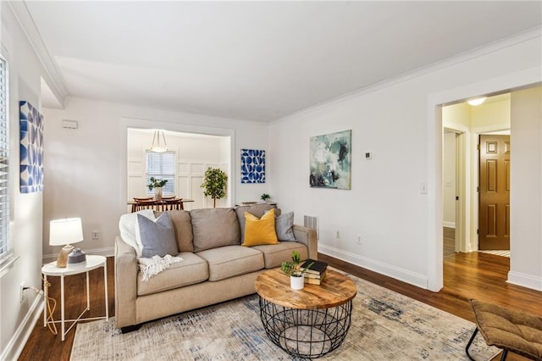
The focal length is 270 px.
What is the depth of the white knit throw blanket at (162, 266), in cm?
237.6
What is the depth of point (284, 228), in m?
3.437
